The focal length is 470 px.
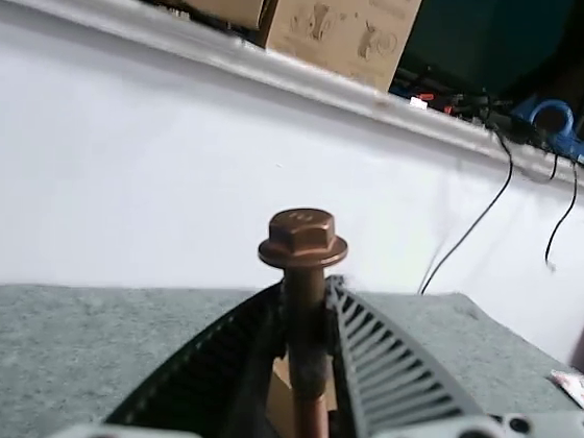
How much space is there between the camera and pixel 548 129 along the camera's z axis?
77.5cm

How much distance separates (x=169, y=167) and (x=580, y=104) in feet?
2.633

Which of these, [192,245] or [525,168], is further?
[525,168]

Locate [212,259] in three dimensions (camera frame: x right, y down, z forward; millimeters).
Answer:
(-91, 46, 536)

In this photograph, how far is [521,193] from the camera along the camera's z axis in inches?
30.80

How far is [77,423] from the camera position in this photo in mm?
290

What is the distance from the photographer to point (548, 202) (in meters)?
0.830

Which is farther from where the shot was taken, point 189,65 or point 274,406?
point 189,65

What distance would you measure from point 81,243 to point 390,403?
427mm

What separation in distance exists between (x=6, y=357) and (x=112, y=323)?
8.5 centimetres

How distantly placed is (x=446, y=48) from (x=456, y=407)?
737mm

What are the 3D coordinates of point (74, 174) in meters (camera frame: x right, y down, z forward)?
(-0.194, -0.039, 0.428)

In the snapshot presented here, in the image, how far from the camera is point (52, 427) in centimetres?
28.2

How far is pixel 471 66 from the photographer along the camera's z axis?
30.03 inches

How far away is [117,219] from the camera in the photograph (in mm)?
463

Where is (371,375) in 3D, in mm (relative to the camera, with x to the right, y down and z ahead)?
(16, 32, 94)

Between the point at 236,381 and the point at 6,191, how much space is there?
38.8 centimetres

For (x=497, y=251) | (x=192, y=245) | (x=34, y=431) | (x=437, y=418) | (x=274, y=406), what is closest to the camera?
(x=437, y=418)

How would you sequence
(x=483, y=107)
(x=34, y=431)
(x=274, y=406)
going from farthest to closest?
(x=483, y=107)
(x=274, y=406)
(x=34, y=431)

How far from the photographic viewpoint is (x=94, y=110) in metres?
0.418

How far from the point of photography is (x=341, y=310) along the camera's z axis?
114 millimetres

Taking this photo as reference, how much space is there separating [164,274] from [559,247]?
30.10 inches

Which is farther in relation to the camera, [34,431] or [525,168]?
[525,168]
